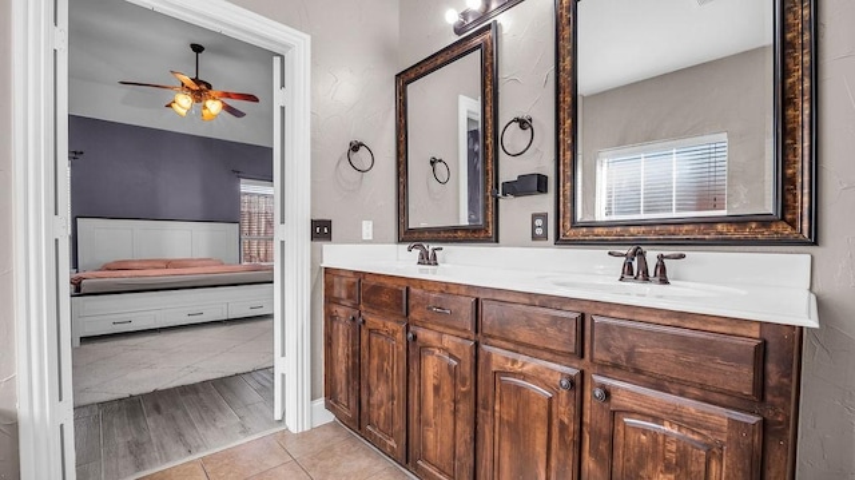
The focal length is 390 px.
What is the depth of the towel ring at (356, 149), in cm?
226.2
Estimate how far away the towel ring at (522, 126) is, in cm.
174.8
